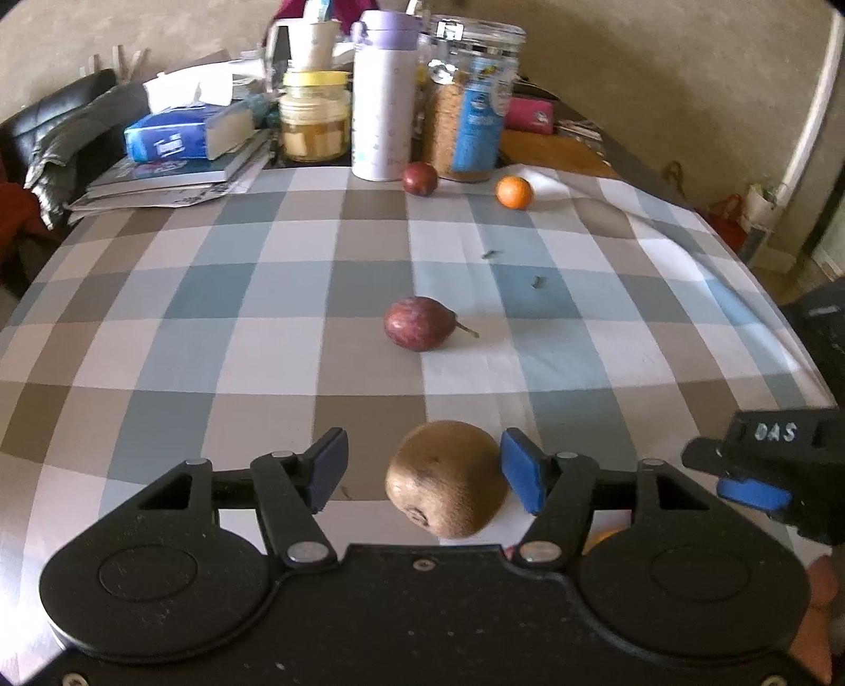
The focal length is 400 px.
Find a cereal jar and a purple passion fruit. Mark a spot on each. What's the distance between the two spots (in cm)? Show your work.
Cereal jar: at (468, 106), depth: about 34.2 cm
Purple passion fruit: at (419, 330), depth: about 22.6 cm
Gap across the image: about 23.5 cm
Depth gap = 34.2 - 22.6 = 11.6 cm
Distance = sqrt(gap across the image^2 + depth gap^2) = sqrt(23.5^2 + 11.6^2) = 26.2 cm
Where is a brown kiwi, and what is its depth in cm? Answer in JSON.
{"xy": [447, 478], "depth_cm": 14.8}
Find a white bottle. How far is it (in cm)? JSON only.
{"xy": [382, 95], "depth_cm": 33.0}
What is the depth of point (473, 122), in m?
0.356
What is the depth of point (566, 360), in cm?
25.4
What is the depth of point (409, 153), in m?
0.396
